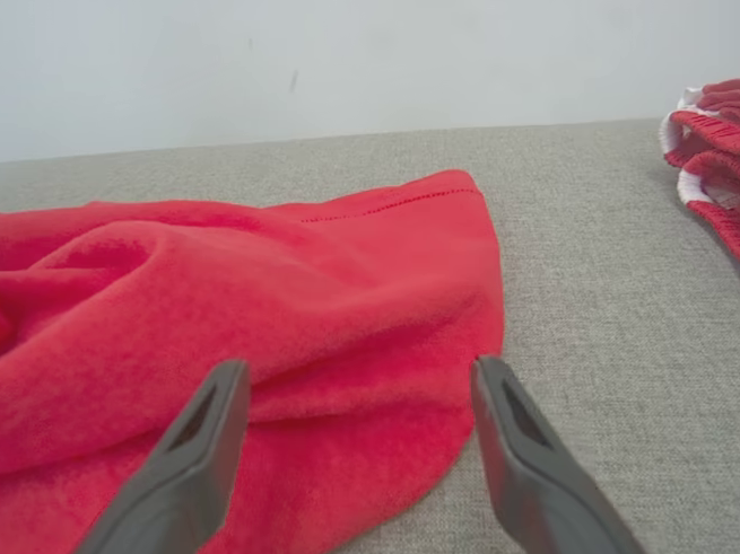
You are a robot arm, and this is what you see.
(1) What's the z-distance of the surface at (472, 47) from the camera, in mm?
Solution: 504 mm
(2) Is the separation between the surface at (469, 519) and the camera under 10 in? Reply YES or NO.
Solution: YES
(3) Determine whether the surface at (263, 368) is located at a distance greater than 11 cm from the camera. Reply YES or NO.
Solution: YES
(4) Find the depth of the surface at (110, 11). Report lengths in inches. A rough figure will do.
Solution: 21 in
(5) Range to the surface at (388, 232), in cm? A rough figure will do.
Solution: 25 cm
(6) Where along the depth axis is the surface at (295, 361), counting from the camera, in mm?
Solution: 151 mm
